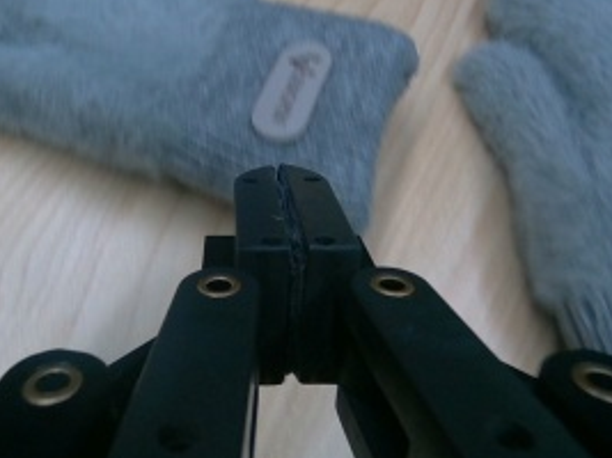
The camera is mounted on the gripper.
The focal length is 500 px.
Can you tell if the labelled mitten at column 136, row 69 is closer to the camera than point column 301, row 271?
no
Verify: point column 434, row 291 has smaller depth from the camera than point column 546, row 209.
yes
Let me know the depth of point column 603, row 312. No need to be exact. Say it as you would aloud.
fifteen centimetres
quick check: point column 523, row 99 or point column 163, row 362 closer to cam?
point column 163, row 362
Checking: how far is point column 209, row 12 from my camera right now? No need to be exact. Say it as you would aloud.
sixteen centimetres
